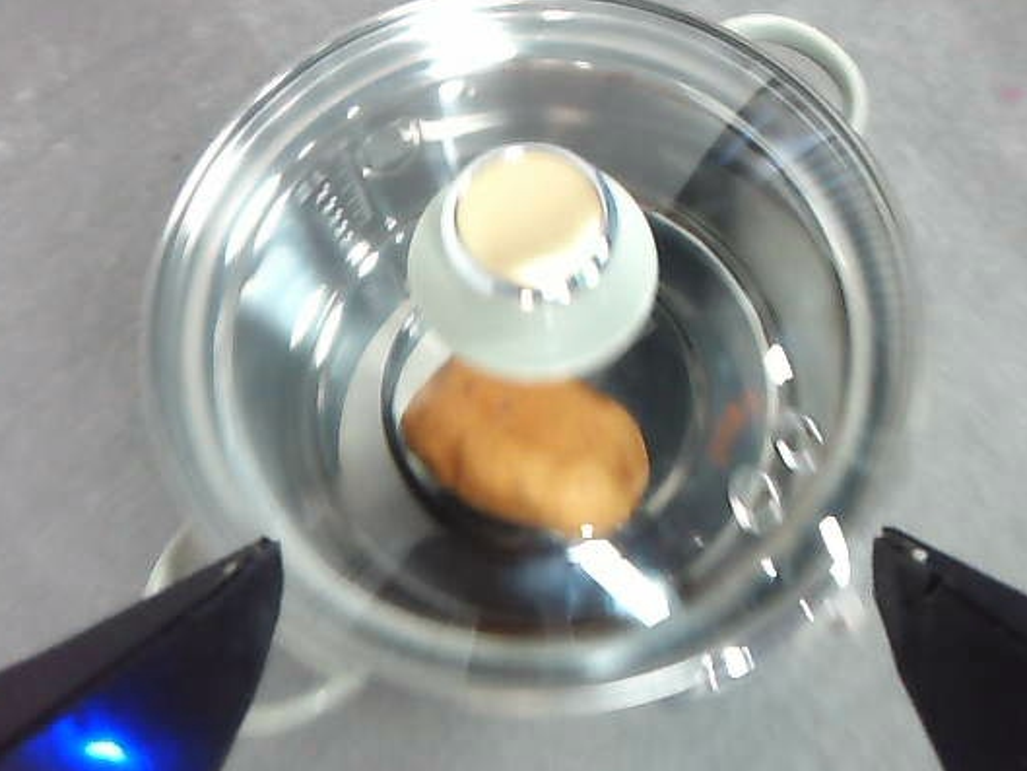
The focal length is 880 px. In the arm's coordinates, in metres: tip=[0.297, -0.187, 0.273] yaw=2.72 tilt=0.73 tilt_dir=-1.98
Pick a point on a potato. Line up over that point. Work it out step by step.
Potato: at (527, 445)
Where the gripper would land: (585, 645)
Offset right in the image ≈ -0.020 m
Offset up in the image ≈ 0.070 m
Image right, in the arm's axes = (cos(yaw), sin(yaw)) = (cos(2.72), sin(2.72)) = (-0.912, 0.409)
Image up, in the arm's axes = (-sin(yaw), cos(yaw)) = (-0.409, -0.912)
Move = offset right · image right + offset up · image up = -0.020 · (-0.912, 0.409) + 0.070 · (-0.409, -0.912) = (-0.010, -0.072) m
New position = tip + move = (0.297, -0.187) + (-0.010, -0.072) = (0.287, -0.259) m
Length of the move = √((-0.010)² + (-0.072)²) = 0.073 m
Lined up already (within 0.02 m)? 0.073 ≥ 0.02, so no
